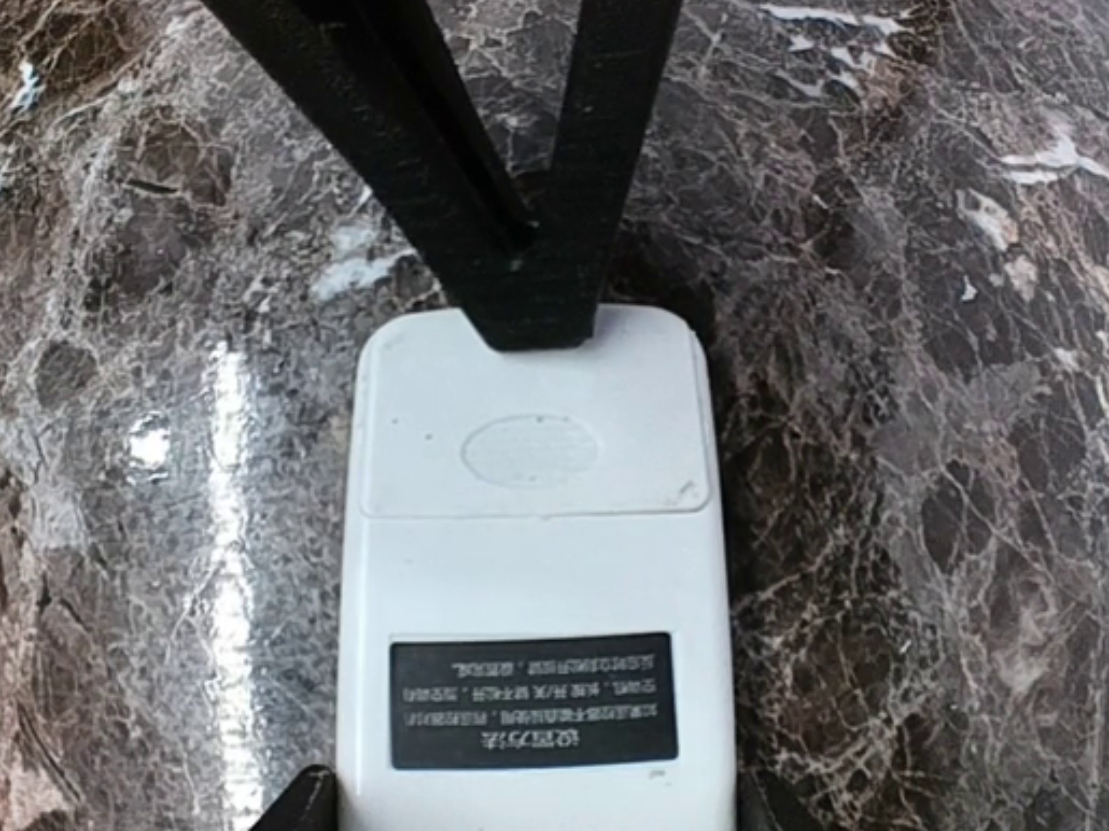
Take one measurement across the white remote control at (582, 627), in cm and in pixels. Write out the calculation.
True size ~ 5.1 cm
Edges: (341, 627), (726, 627)
Size in pixels = 726 - 341 = 385 px
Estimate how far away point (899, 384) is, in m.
0.122
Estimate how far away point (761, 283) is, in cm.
13.1
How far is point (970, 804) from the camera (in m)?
0.095
